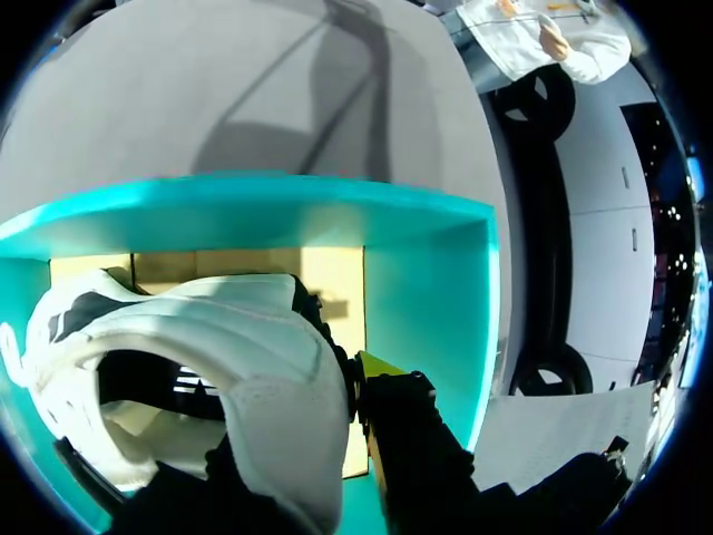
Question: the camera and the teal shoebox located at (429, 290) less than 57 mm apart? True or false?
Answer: False

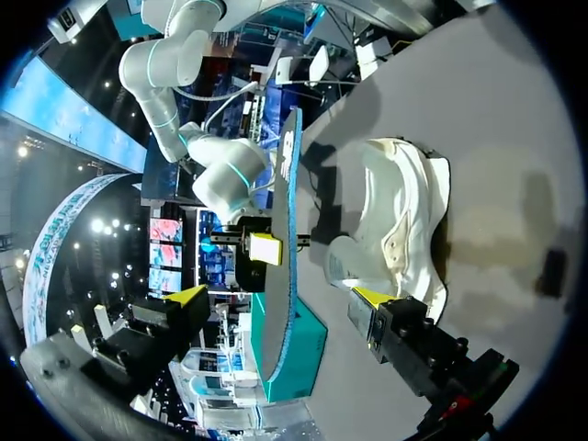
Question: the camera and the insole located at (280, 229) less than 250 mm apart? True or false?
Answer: True

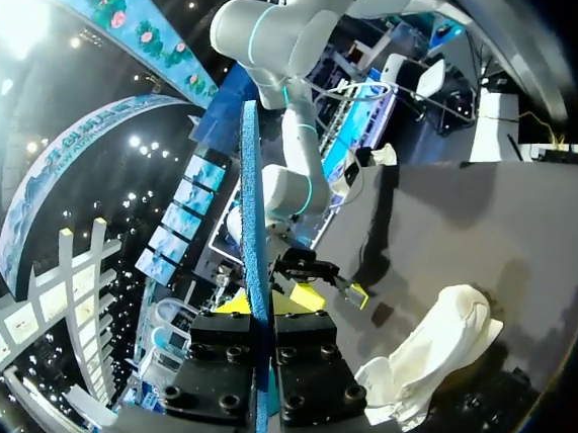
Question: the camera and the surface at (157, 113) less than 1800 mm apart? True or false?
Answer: False

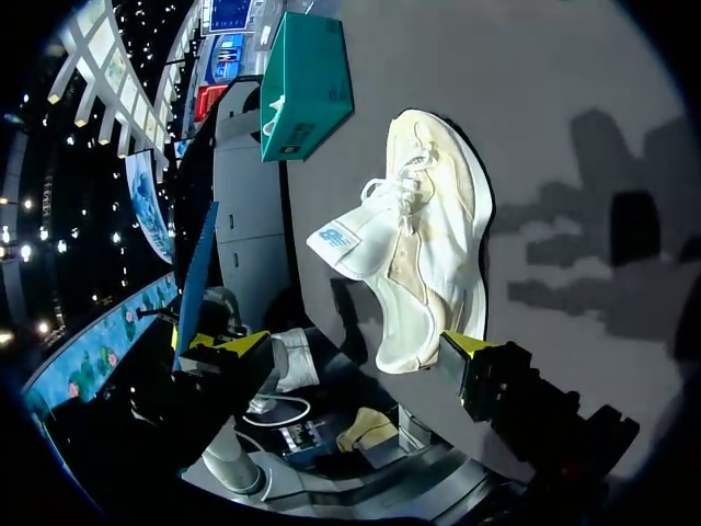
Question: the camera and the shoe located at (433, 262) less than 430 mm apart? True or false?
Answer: True

